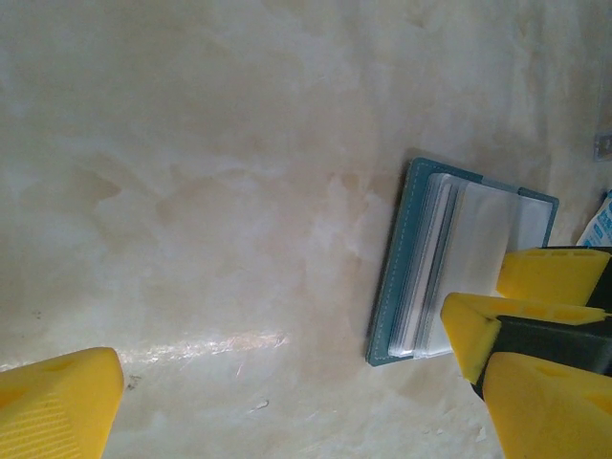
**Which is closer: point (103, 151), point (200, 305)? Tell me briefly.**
point (103, 151)

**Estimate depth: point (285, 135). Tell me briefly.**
The depth is 0.139m.

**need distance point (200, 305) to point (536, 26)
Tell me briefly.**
approx 0.237m

